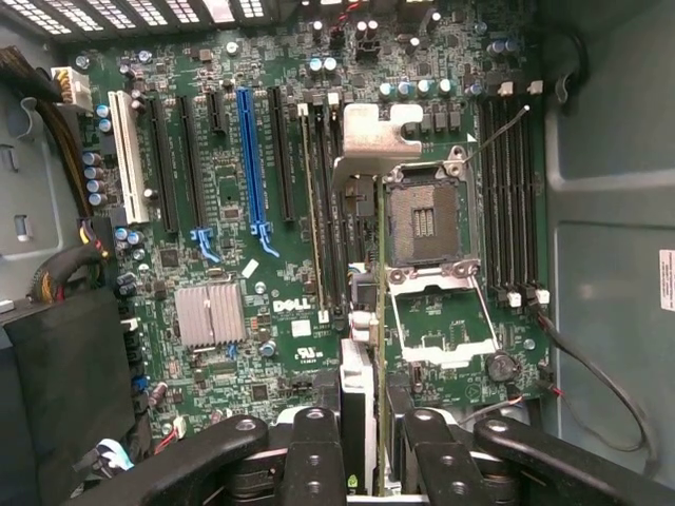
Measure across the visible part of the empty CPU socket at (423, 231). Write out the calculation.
Physical size ≈ 5.7 cm
Endpoints: (420, 183), (426, 264)
Size in pixels = √((426 − 420)² + (264 − 183)²) = 81 px
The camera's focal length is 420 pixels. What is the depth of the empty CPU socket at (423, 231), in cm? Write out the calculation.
Distance = focal length × physical size / size in pixels = 420 × 5.7 / 81 = 29.6 cm
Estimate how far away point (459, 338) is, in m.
0.309
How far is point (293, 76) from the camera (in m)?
0.281
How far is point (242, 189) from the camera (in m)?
0.289
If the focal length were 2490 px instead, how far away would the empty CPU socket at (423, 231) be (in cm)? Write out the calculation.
Distance = focal length × physical size / size in pixels = 2490 × 5.7 / 81 = 175.2 cm
